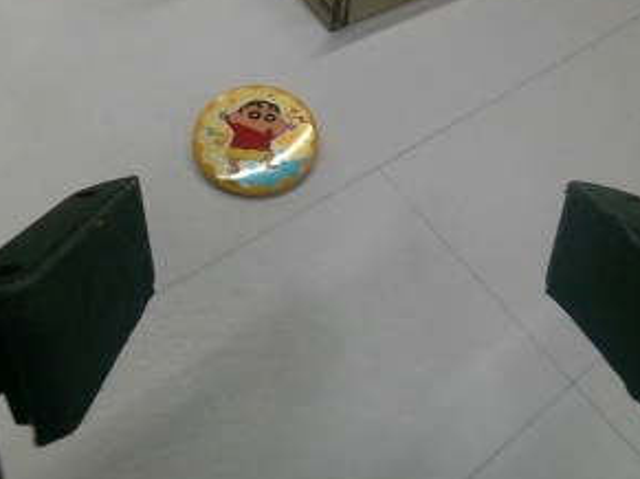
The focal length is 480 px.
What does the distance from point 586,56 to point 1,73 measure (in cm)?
23.9

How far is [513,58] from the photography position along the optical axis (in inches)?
7.99

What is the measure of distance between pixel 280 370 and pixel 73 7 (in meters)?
0.178

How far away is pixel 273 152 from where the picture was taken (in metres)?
0.163

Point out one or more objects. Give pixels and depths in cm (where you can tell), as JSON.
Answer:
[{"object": "smoky clear drawer box", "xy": [348, 3]}, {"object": "round badge", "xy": [256, 141], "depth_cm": 16.4}, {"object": "bench", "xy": [403, 370], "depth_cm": 13.7}]

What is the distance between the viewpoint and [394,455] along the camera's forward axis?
0.126 meters

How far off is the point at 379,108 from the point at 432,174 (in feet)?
0.114

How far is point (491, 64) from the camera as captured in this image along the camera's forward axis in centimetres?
20.0

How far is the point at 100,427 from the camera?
12.5 cm

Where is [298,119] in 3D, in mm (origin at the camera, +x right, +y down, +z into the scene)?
(-8, -42, 168)

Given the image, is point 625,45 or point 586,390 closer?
point 586,390

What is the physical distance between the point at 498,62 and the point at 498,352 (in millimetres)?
125

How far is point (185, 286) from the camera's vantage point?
0.145 metres

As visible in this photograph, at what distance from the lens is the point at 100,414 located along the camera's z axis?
12.6 cm

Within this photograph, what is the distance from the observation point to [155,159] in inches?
6.56

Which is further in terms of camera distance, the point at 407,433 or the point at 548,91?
the point at 548,91

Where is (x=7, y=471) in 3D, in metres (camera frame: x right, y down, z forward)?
(-0.079, 0.059, 0.118)

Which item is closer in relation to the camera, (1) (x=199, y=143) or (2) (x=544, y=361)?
(2) (x=544, y=361)
